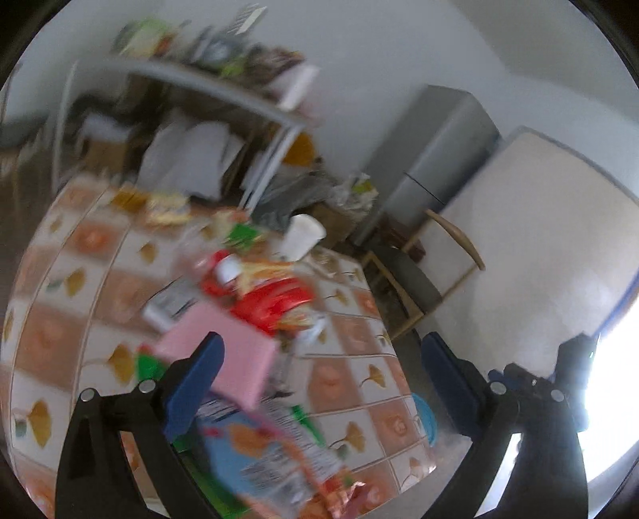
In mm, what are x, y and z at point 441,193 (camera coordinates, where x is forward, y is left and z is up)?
(1777, -999, 620)

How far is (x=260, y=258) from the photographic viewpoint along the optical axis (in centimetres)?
48.5

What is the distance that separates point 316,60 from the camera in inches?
57.36

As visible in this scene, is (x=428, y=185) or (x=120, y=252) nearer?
(x=120, y=252)

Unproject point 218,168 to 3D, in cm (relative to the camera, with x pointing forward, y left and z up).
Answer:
(128.1, 60.1, 59.3)

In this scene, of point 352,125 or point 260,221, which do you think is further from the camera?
point 352,125

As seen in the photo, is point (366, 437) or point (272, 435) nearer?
point (272, 435)

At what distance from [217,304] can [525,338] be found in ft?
4.817

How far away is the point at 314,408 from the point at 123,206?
461 mm

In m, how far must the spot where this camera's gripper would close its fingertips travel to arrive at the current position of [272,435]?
0.128

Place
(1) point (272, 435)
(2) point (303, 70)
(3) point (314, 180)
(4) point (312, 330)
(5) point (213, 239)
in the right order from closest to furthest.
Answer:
(1) point (272, 435), (4) point (312, 330), (5) point (213, 239), (2) point (303, 70), (3) point (314, 180)

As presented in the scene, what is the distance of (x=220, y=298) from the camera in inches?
13.00

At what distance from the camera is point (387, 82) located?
1632 millimetres

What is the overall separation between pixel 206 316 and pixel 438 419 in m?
1.390

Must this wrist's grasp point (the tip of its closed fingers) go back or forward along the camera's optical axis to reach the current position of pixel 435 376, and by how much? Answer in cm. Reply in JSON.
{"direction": "back", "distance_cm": 3.7}

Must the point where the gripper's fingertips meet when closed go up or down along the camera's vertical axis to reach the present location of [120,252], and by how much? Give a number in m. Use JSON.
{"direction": "up", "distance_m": 0.060}

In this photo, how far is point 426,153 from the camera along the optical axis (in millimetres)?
1534

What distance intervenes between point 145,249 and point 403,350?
4.671 ft

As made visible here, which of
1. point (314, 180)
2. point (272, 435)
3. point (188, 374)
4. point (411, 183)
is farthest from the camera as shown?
point (411, 183)

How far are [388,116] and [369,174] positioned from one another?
598 millimetres

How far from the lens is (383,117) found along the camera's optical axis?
1863 millimetres

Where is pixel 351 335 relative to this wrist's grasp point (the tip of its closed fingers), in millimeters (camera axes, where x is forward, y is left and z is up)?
(336, -62, -96)

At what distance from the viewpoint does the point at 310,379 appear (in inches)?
13.23

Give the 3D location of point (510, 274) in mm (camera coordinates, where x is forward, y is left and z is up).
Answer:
(1156, -1147, -31)

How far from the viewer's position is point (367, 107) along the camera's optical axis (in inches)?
70.55

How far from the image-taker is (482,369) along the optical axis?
1.108 metres

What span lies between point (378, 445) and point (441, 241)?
166.6 centimetres
